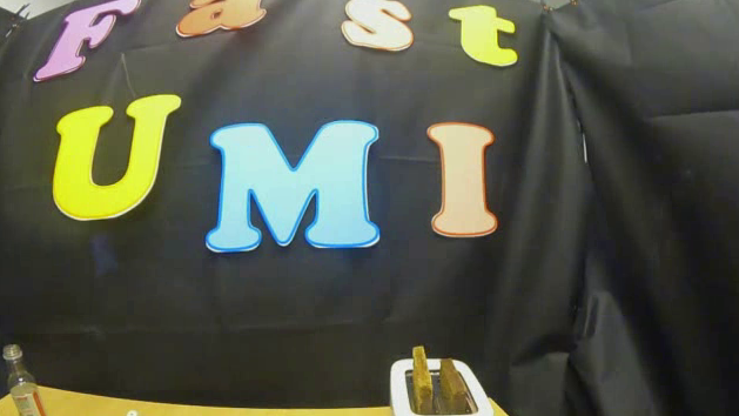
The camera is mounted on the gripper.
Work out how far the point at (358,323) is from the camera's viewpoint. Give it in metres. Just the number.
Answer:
0.766
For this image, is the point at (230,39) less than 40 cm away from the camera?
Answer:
No.
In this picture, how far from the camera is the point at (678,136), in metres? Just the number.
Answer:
0.571
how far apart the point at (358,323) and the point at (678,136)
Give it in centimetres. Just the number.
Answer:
83.4
